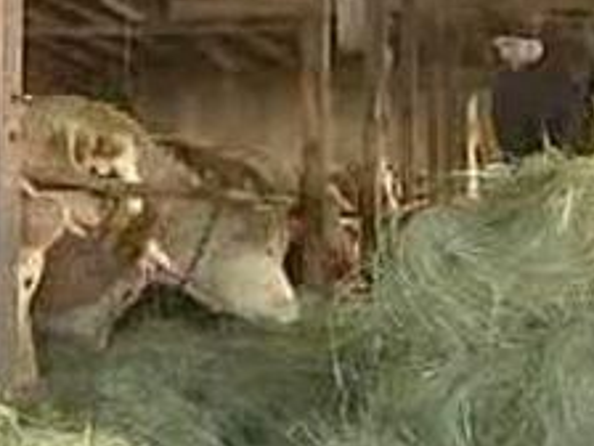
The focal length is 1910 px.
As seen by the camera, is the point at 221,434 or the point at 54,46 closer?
the point at 221,434

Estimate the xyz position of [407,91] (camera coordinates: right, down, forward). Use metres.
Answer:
(0.61, -0.73, 10.72)

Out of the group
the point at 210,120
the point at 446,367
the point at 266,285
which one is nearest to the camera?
the point at 446,367

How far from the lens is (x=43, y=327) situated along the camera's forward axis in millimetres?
6378

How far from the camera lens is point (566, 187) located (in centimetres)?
458

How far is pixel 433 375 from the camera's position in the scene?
173 inches

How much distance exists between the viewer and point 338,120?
18.5m

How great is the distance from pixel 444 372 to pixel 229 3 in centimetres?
458

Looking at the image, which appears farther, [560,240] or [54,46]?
[54,46]

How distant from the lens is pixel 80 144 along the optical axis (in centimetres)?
629

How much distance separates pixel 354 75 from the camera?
691 inches

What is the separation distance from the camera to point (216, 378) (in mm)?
5305

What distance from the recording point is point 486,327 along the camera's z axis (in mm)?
4421

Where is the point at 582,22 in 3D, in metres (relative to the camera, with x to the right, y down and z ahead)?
(1.78, -1.26, 12.10)

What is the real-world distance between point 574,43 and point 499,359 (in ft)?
21.7

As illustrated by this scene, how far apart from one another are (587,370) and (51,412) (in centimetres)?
118

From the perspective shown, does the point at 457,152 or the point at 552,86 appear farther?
the point at 457,152

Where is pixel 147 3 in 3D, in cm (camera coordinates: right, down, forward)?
(-106, -156, 1350)

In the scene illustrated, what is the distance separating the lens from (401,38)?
10988 mm

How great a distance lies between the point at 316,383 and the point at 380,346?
2.38ft

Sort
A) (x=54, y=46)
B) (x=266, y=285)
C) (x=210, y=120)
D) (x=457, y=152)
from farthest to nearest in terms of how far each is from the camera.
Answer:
(x=210, y=120) > (x=54, y=46) > (x=457, y=152) > (x=266, y=285)

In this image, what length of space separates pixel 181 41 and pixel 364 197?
854 cm

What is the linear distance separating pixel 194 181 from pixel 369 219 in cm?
76
